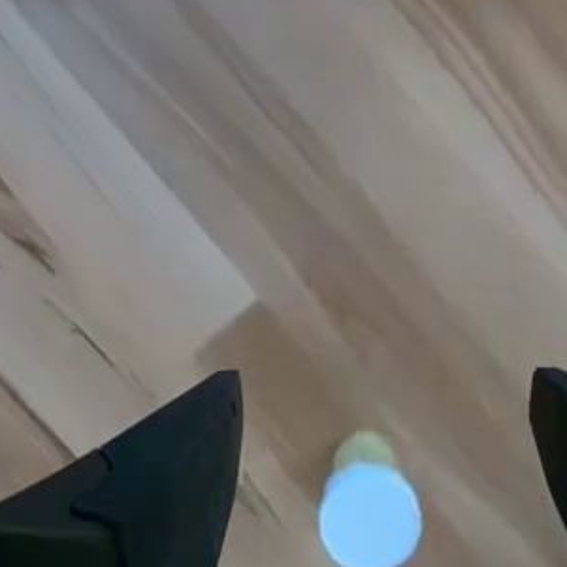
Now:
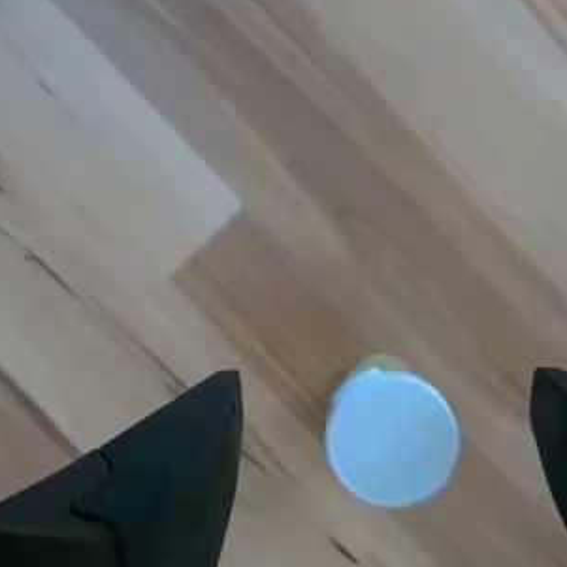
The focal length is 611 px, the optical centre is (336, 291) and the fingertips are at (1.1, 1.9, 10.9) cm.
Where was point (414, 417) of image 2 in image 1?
[387, 506]
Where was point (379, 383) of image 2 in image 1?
[361, 476]
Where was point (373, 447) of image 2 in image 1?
[357, 527]
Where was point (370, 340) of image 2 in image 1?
[357, 417]
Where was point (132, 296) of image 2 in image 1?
[161, 368]
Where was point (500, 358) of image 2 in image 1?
[463, 441]
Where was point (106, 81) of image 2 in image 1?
[146, 184]
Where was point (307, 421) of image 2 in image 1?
[303, 484]
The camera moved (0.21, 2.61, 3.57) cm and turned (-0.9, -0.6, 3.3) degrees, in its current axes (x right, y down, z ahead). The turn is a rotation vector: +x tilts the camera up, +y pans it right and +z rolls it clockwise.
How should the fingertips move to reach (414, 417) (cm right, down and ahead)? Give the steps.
Same point in image 1: (387, 506)
Lens distortion: small
Corrected for the turn = (387, 506) rotated by (0.9, 0.6, -3.3) degrees = (405, 492)
Parallax in y = 492 − 417 = 75 px
Pixels from centre = 492 − 291 = 201 px
Depth = (focal length × move down − pixels from centre × move ahead) ÷ parallax = (611 × 2.61 − 201 × 3.57) ÷ 75 = (1594.71 − 717.57) ÷ 75 = 877.14 ÷ 75 = 11.7 cm
Right of the camera = (x − centre x) × depth ÷ focal length = (414 − 336) × 11.7 ÷ 611 = 1.5 cm
Down from the camera = (y − centre y) × depth ÷ focal length = (417 − 291) × 11.7 ÷ 611 = 2.4 cm
Offset = (right, down, depth) − fingertips = (1.5, 2.4, 11.7) − (1.1, 1.9, 10.9) = (0.4, 0.5, 0.8) cm
Is that point where the fingertips would close? yes
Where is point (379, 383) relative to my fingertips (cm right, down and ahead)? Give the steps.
Same point in image 1: (361, 476)
Lens distortion: small
Corrected for the turn = (361, 476) rotated by (0.9, 0.6, -3.3) degrees = (378, 464)
Parallax in y = 464 − 383 = 81 px
Pixels from centre = 464 − 291 = 173 px
Depth = (focal length × move down − pixels from centre × move ahead) ÷ parallax = (611 × 2.61 − 173 × 3.57) ÷ 81 = (1594.71 − 617.61) ÷ 81 = 977.1 ÷ 81 = 12.1 cm
Right of the camera = (x − centre x) × depth ÷ focal length = (379 − 336) × 12.1 ÷ 611 = 0.9 cm
Down from the camera = (y − centre y) × depth ÷ focal length = (383 − 291) × 12.1 ÷ 611 = 1.8 cm
Offset = (right, down, depth) − fingertips = (0.9, 1.8, 12.1) − (1.1, 1.9, 10.9) = (-0.2, -0.1, 1.2) cm
Is that point where the fingertips would close? maybe
